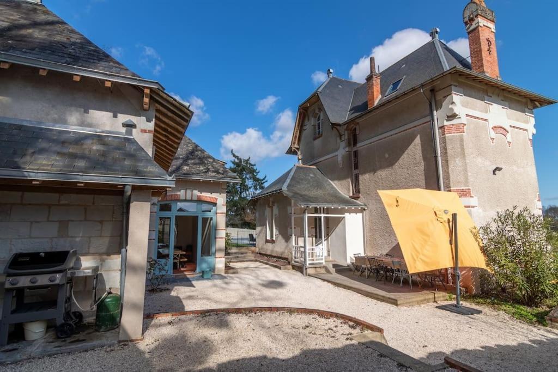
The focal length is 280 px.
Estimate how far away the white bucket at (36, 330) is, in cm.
397.5
